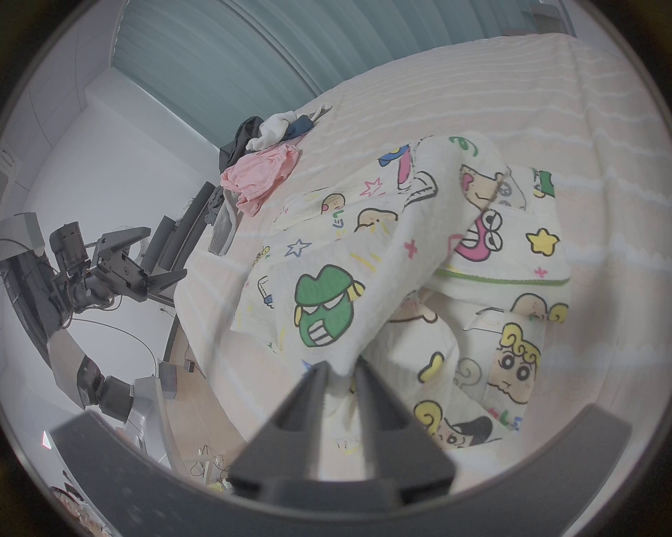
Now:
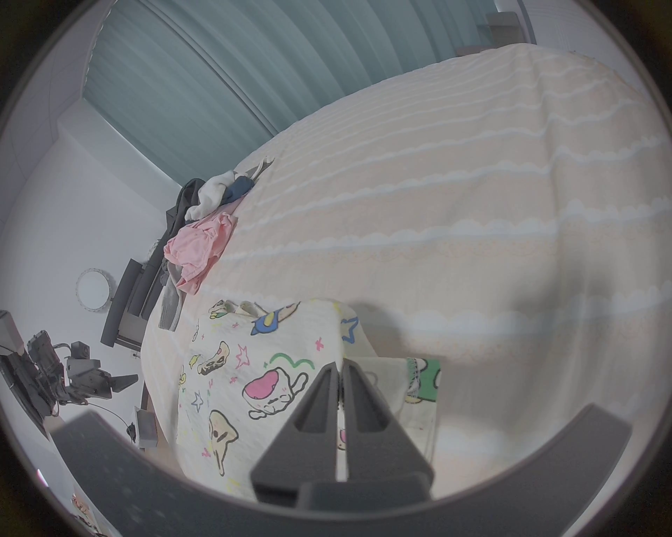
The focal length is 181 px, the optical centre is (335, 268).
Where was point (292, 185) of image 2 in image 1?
[367, 116]
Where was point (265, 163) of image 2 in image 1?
[323, 109]
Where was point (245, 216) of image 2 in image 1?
[313, 145]
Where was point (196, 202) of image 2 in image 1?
[258, 135]
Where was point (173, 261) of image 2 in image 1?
[230, 187]
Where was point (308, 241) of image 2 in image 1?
[404, 141]
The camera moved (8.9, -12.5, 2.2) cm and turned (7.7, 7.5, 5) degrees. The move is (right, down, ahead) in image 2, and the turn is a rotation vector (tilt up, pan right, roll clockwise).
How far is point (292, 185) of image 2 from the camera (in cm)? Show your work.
Same point in image 1: (367, 116)
Lens distortion: too large to triangulate
Depth ~ 36.2 cm
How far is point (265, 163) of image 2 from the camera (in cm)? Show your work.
Same point in image 1: (323, 109)
Lens distortion: too large to triangulate
Depth ~ 59.3 cm
